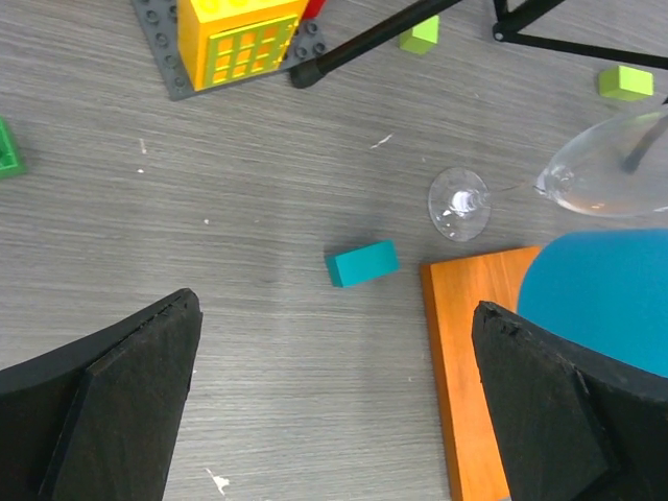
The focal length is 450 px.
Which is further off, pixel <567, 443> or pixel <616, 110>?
Pixel <616, 110> is further away.
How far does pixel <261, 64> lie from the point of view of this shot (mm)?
About 317 millimetres.
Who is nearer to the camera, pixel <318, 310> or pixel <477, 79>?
Pixel <318, 310>, I think.
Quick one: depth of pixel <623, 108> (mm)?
The depth is 487 millimetres.
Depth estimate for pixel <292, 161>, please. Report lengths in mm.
That's 356 millimetres.
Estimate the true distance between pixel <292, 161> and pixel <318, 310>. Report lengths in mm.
It comes to 119 millimetres.
